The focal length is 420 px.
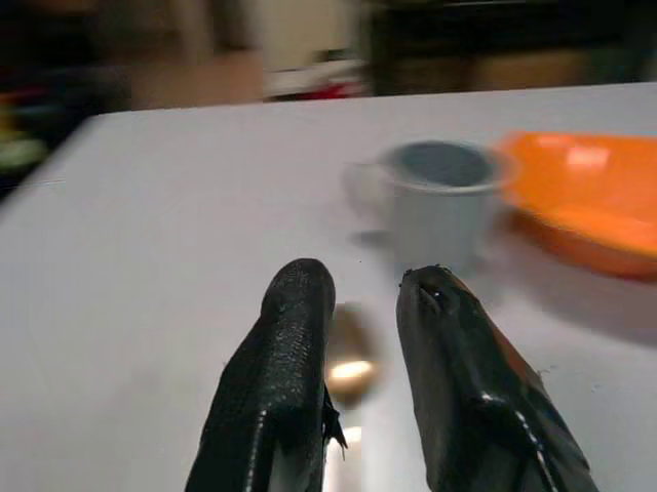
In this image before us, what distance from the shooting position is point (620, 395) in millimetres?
250

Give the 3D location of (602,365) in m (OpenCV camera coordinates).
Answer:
(0.174, 0.075, 0.267)

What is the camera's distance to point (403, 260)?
34.0 cm

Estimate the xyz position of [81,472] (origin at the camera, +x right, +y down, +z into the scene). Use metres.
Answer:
(-0.135, 0.121, 0.227)

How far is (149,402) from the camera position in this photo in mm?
259

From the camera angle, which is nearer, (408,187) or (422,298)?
(422,298)

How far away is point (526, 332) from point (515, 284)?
0.050 m

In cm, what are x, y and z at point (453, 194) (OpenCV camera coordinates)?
(8.1, -3.7, 27.9)

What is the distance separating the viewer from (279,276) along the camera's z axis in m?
0.093

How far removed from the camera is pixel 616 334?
0.937 ft

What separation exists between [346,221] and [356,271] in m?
0.069

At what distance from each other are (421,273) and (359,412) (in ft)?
0.606

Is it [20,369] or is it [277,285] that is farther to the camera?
[20,369]

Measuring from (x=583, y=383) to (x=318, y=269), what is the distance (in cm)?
24.3

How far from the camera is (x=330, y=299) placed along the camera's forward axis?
0.294ft

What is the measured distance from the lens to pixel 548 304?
0.311 m

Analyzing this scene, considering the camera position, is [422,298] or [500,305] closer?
[422,298]

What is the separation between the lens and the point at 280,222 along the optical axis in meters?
0.405

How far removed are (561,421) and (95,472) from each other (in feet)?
0.821

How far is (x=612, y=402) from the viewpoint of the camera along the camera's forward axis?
24.7 centimetres
